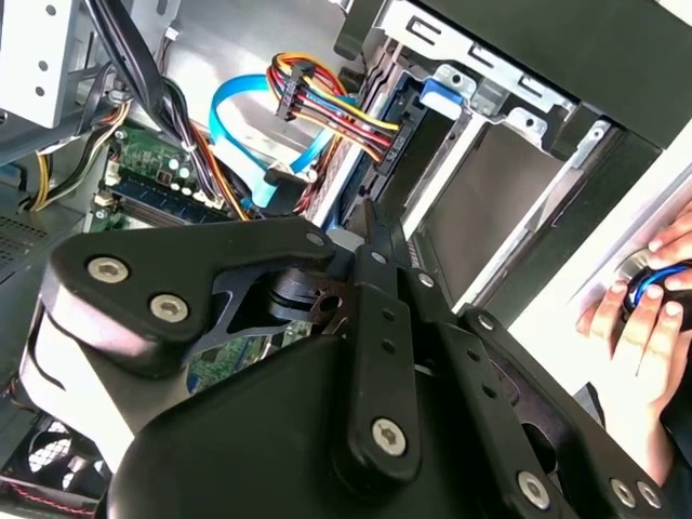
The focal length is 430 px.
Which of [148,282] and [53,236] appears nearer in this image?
[148,282]

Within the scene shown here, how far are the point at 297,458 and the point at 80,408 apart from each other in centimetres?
3.8

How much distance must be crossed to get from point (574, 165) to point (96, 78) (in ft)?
0.81

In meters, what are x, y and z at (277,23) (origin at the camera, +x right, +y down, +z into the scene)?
(-0.047, -0.162, 0.295)

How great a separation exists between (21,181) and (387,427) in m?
0.40

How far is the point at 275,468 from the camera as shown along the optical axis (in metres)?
0.06

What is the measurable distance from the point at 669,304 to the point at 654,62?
10.98 inches

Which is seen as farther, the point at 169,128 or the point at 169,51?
the point at 169,51

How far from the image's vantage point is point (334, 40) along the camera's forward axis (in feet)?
0.98

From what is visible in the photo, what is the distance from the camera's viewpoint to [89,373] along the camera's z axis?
6.6cm

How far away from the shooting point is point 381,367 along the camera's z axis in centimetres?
7.7

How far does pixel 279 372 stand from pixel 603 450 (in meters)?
0.07

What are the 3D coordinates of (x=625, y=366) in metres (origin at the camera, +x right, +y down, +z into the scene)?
(0.244, 0.095, 0.368)

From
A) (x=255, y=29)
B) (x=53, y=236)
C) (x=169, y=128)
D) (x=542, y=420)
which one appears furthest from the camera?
(x=53, y=236)

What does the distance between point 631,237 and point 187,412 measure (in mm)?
426

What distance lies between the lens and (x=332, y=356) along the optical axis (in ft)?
0.28

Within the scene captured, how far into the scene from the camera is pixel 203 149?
10.58 inches

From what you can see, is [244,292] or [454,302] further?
[454,302]

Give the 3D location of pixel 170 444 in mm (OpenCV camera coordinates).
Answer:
(-23, 24, 55)

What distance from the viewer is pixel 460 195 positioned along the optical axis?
316 millimetres

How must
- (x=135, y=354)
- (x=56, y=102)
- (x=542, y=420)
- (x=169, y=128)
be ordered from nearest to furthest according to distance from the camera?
(x=135, y=354), (x=542, y=420), (x=56, y=102), (x=169, y=128)

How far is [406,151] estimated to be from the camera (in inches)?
7.32

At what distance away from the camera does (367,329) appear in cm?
8.5
